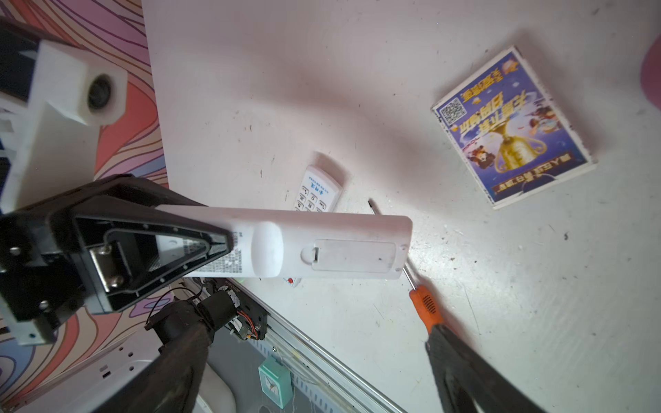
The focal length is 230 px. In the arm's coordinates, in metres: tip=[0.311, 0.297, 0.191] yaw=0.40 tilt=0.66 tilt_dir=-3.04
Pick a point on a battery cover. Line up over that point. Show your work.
Battery cover: at (352, 254)
Spot straight below the gripper: (389, 252)
Error right in the image ≈ -0.021 m
Error up in the image ≈ -0.002 m
Image right, in the arm's axes = (cos(yaw), sin(yaw)) = (cos(0.40), sin(0.40)) = (0.921, 0.389)
Image up, in the arm's axes = (-sin(yaw), cos(yaw)) = (-0.389, 0.921)
Move = error right × image right + error up × image up = -0.021 × (0.921, 0.389) + (-0.002) × (-0.389, 0.921) = (-0.019, -0.010) m
New position = tip + move = (0.311, 0.297) + (-0.019, -0.010) = (0.292, 0.287) m
Distance to move = √((-0.019)² + (-0.010)²) = 0.021 m
Lined up already (within 0.02 m)? 0.021 ≥ 0.02, so no
